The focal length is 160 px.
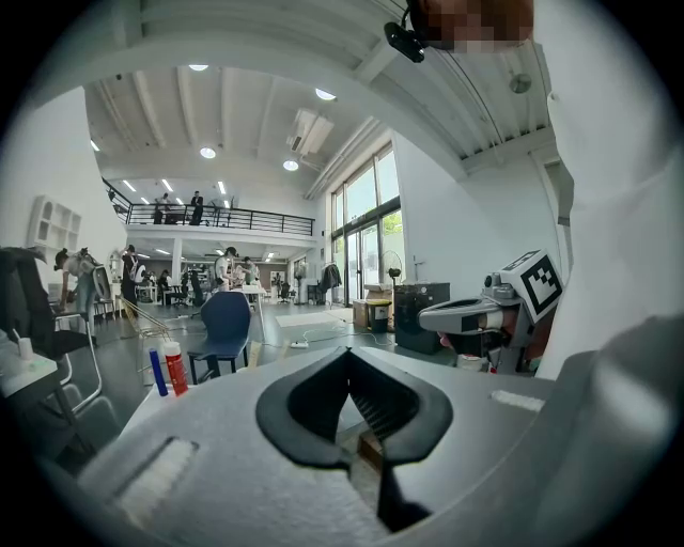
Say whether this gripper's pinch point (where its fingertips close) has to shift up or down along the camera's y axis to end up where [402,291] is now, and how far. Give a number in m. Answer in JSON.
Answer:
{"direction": "down", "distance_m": 0.248}

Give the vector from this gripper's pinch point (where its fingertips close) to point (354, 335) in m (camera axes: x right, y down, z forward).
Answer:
(0.155, 1.082, 2.456)

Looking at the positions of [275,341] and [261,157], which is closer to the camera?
[275,341]

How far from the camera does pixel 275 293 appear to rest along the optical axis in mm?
7773

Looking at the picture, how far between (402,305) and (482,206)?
175.3cm

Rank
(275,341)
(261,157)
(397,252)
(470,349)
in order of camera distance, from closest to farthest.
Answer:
(470,349) < (275,341) < (397,252) < (261,157)

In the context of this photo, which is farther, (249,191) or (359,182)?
(249,191)

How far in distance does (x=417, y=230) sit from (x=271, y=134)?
217.50 inches

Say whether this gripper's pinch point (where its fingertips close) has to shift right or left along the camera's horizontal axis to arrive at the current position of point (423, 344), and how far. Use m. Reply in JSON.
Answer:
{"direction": "right", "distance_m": 0.945}

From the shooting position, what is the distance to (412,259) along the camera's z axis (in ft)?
9.089

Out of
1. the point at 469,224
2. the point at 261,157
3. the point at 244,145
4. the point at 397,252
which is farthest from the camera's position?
the point at 261,157

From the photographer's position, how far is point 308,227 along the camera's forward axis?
6.725 meters

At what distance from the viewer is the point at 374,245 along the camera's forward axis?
4.195 m

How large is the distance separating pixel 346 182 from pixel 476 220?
15.204 feet

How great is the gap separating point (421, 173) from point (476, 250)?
5.531 feet

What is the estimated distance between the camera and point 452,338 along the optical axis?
0.665 feet

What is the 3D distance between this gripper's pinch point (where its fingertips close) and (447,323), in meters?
0.145

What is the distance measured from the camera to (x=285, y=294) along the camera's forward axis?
7076mm

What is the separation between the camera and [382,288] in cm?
317.7

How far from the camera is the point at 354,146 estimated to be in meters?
4.015

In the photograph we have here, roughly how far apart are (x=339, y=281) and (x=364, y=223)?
198.6cm

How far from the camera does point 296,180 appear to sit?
6.364 meters

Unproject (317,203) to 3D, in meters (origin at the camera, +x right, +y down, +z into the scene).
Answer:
(-1.139, -2.781, 6.561)

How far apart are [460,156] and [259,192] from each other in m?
6.694

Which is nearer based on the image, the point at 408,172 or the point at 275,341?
the point at 275,341

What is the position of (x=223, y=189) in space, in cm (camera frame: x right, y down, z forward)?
(-492.1, -321.8, 526.9)

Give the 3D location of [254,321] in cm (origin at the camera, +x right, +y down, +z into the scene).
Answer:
(-201.5, 118.9, 324.8)
